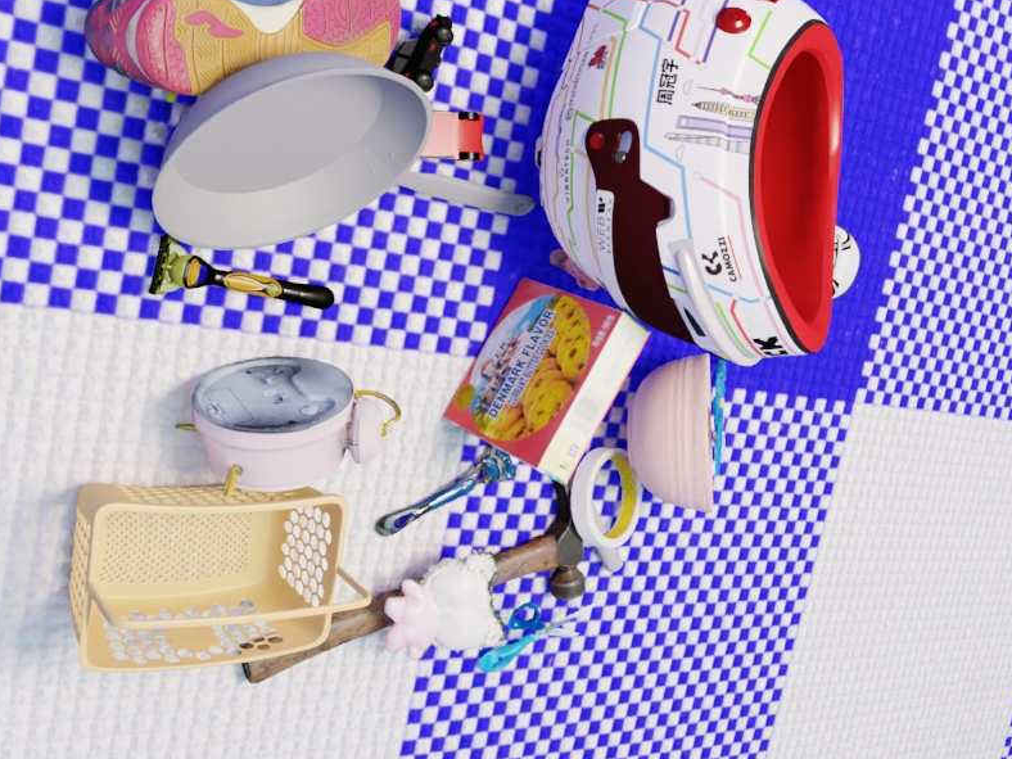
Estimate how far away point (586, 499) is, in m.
1.101
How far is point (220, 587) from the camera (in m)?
0.777
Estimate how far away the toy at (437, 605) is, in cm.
100.5
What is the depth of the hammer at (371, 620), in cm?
103.2
